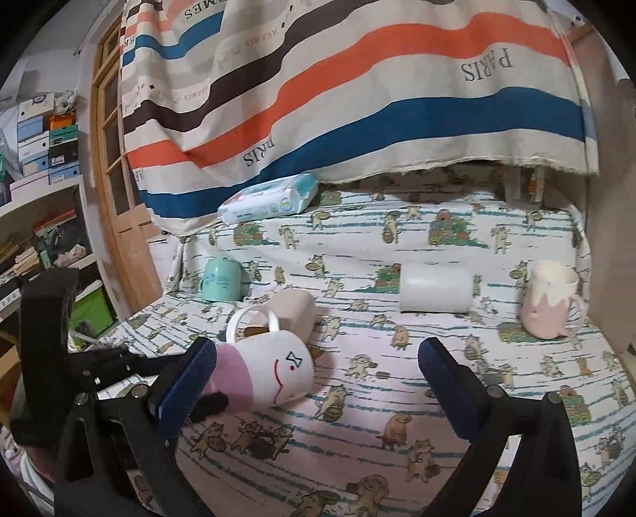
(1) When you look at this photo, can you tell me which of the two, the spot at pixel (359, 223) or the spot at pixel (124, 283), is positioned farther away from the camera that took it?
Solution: spot at pixel (124, 283)
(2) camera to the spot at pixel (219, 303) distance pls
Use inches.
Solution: 18.5
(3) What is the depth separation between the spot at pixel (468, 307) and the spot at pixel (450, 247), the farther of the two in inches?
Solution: 2.4
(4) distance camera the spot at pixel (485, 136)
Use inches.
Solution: 11.3
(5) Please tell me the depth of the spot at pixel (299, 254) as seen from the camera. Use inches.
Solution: 18.9
